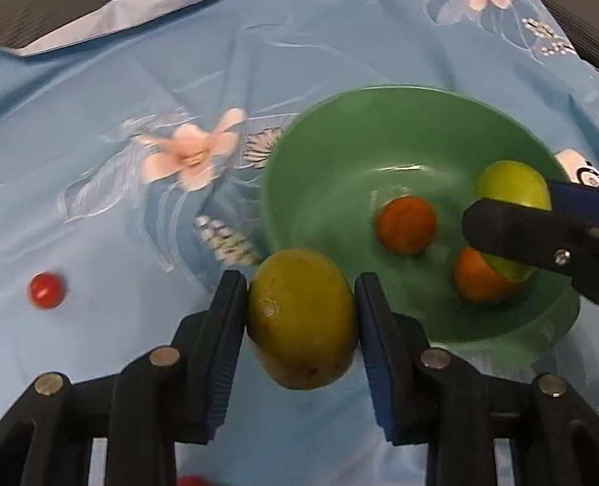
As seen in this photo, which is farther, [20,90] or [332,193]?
[20,90]

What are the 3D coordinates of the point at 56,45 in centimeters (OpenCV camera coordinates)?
(-32.6, -24.8, 40.0)

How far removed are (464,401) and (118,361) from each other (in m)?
0.237

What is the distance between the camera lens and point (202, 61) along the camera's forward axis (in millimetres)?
422

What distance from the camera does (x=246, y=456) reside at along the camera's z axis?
0.675 feet

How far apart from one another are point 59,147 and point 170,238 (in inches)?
7.83

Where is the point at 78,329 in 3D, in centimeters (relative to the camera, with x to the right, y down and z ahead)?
(-16.0, 6.9, 25.2)

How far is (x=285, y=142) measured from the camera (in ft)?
0.804

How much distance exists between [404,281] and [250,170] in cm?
15.7

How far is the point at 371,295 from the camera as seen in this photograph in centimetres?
10.5

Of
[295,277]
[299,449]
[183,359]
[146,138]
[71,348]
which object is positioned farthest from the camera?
[146,138]

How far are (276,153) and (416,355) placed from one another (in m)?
0.178

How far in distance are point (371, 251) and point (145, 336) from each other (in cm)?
16.9

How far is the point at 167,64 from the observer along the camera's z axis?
1.380 ft

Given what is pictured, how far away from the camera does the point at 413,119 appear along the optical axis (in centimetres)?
28.9

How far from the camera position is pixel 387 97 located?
0.278 metres

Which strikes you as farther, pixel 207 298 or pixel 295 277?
pixel 207 298

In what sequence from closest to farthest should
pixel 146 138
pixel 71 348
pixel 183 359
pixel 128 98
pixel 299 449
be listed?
1. pixel 183 359
2. pixel 299 449
3. pixel 71 348
4. pixel 146 138
5. pixel 128 98

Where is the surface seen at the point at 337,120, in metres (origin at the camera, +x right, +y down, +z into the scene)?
(0.027, -0.088, 0.274)

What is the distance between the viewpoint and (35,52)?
0.384m

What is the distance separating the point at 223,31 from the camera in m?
0.460

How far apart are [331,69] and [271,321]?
0.386 meters

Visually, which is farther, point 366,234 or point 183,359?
point 366,234
